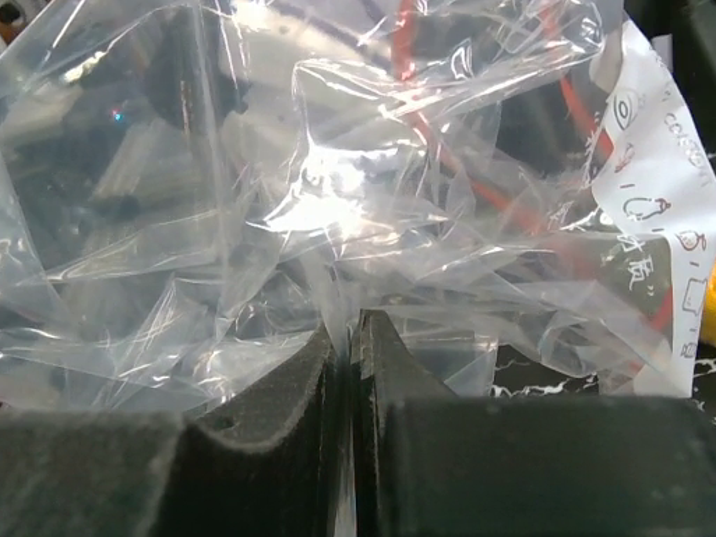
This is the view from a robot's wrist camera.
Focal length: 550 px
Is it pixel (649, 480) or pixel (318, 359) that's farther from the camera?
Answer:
pixel (318, 359)
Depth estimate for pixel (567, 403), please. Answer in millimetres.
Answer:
34 millimeters
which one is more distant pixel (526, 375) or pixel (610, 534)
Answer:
pixel (526, 375)
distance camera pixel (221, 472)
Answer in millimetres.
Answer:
44 millimeters
